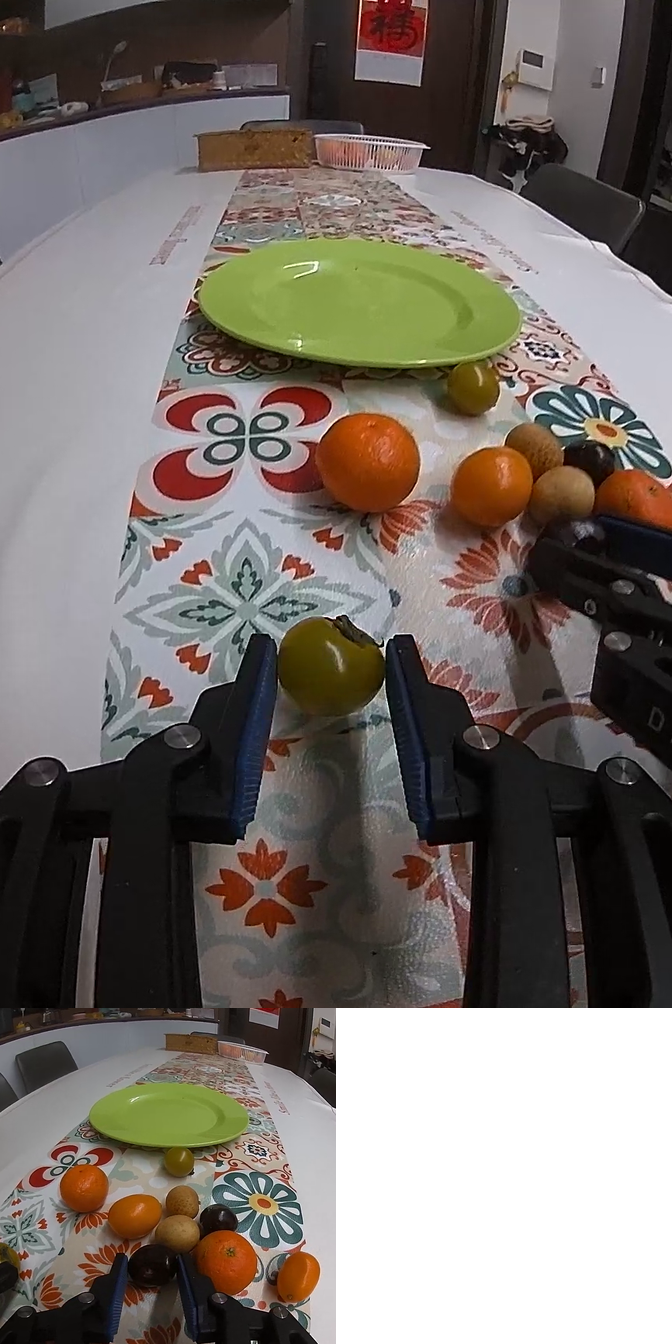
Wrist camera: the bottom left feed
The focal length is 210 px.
How much farther into the scene does the white basket located at (x=242, y=1052) lie than the large orange located at (x=226, y=1261), in millimetres?
about 719 mm

I'm checking: the empty green plate located at (x=169, y=1114) further than 500 mm from the camera? Reply YES or NO.
NO

How much distance lies between the woven box located at (x=191, y=1043) and the empty green plate located at (x=169, y=1114), point to point, in millimetres?
about 855 mm

From this vantage point, how far off is the dark purple fruit located at (x=152, y=1264), in millimetres?
about 110 mm

Please identify which of the woven box located at (x=191, y=1043) and the spot at pixel (x=259, y=1042) is nearest the camera.
the woven box located at (x=191, y=1043)

Measure the white basket located at (x=242, y=1052) to the dark purple fruit located at (x=152, y=1264), straight line. Give it in millimetres.
about 1029 mm

What's the depth of the spot at pixel (x=36, y=1104) in this frame, in millimetres?
about 384 mm

What's the range from the camera to the spot at pixel (x=77, y=1095), in millimetres?
about 400 mm

